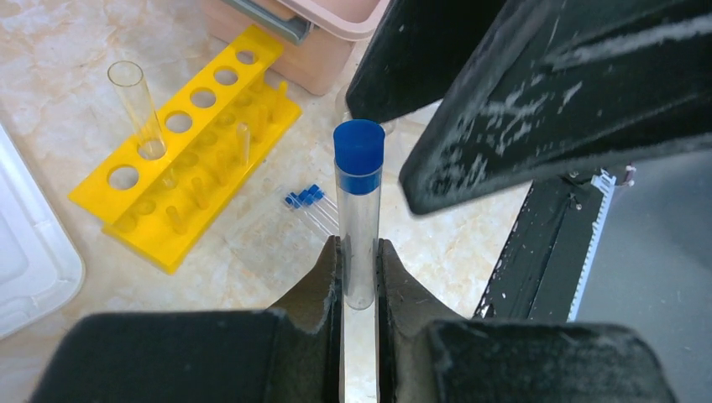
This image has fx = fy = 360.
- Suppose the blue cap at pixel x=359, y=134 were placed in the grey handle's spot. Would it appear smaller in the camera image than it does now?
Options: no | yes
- yes
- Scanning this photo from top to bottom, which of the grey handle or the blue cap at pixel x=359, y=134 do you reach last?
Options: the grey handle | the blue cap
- the blue cap
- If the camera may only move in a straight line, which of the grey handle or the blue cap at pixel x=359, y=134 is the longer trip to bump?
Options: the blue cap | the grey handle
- the grey handle
